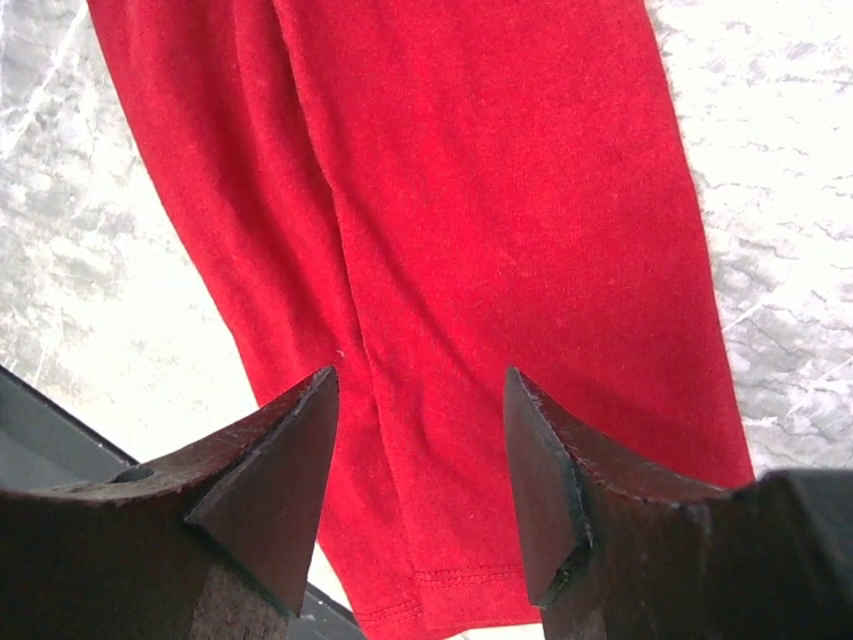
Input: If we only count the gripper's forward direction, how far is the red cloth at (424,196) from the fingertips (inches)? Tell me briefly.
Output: Around 3.3 in to go.
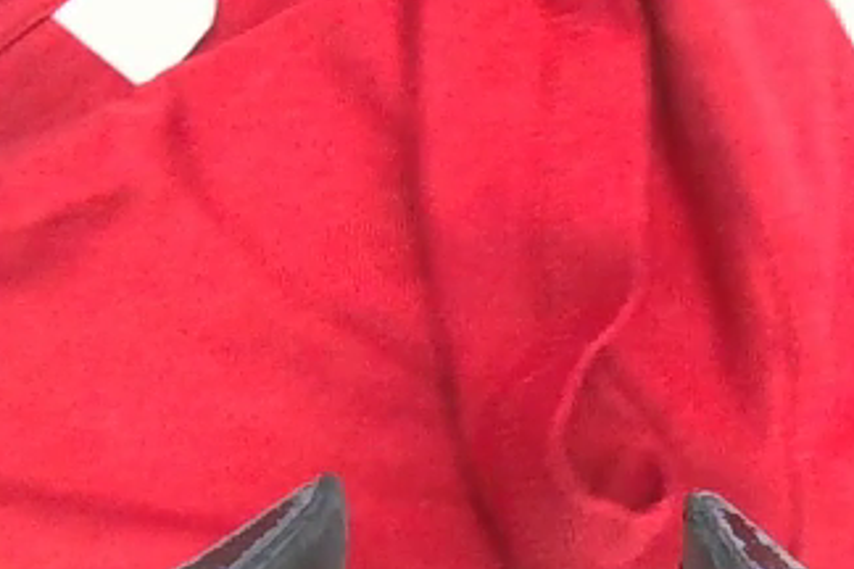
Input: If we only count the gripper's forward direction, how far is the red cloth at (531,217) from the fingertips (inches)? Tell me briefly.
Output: Around 4.1 in to go.
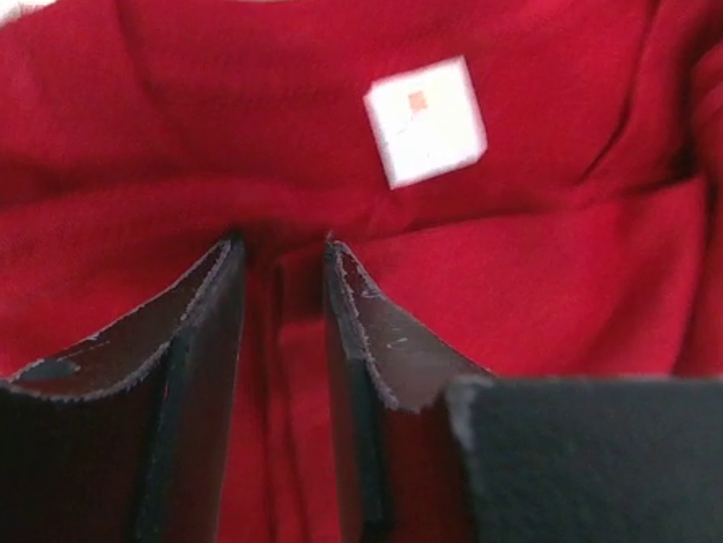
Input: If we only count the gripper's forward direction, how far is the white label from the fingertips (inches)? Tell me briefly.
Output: Around 1.5 in to go.
